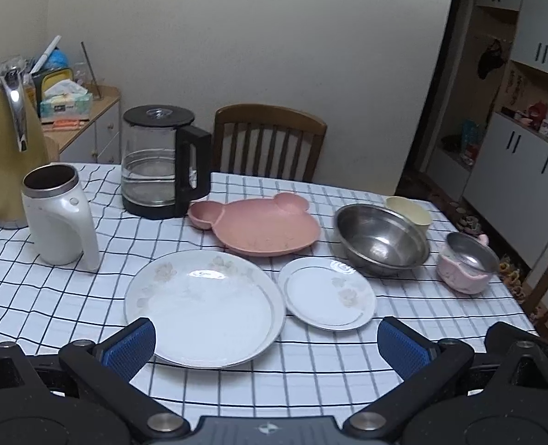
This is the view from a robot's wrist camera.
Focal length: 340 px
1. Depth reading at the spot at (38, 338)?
~32.9 centimetres
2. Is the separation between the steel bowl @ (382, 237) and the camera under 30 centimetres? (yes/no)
No
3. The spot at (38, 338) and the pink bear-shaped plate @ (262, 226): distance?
~41.9 centimetres
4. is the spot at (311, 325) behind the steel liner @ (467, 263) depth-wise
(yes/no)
No
